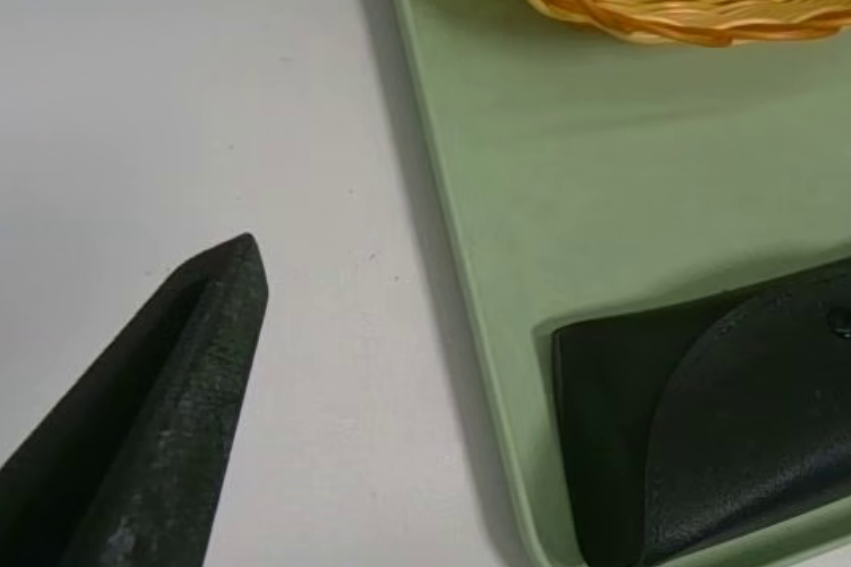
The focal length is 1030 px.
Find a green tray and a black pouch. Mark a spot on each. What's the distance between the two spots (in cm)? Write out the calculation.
Green tray: pixel (659, 172), depth ≈ 32.7 cm
Black pouch: pixel (758, 399), depth ≈ 28.7 cm
Gap across the image ≈ 7.2 cm
Depth gap = 32.7 - 28.7 = 4.0 cm
Straight-line distance = √(gap across the image² + depth gap²) = √(7.2² + 4.0²) = 8.2 cm
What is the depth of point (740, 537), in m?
0.288
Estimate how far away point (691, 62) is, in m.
0.337
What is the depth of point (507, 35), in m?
0.315
